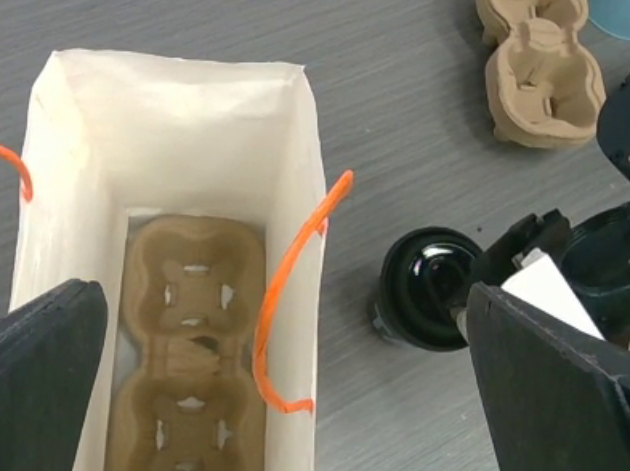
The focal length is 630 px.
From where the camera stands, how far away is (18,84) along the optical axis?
21.29 inches

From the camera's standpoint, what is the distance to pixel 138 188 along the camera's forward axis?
0.425m

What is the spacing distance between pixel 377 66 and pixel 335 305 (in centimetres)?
24.4

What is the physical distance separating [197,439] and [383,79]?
1.218 ft

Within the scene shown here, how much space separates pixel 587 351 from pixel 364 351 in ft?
1.429

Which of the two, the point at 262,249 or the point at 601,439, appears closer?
the point at 601,439

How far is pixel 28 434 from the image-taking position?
0.345 feet

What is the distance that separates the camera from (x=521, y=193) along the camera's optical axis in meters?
0.604

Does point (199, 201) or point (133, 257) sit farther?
point (133, 257)

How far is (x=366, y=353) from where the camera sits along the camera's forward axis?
527mm

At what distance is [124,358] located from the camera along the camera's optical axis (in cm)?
48.8

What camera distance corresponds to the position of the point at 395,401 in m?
0.520

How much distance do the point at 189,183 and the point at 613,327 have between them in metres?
0.264

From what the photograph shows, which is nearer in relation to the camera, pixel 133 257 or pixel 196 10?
pixel 133 257

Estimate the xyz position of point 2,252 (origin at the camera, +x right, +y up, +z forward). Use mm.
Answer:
(-250, -14, 495)

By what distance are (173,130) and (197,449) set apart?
256 millimetres

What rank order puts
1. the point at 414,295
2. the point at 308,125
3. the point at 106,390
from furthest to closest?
the point at 106,390 → the point at 414,295 → the point at 308,125

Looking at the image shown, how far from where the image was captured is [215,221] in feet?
1.634

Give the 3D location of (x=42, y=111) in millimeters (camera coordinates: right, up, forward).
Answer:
(-119, 54, 268)

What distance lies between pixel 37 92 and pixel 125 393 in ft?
0.890

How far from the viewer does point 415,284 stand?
439mm

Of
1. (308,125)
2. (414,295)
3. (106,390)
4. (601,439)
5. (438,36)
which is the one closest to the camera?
(601,439)

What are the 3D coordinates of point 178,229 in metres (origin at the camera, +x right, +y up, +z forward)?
(-0.108, 0.005, 0.494)
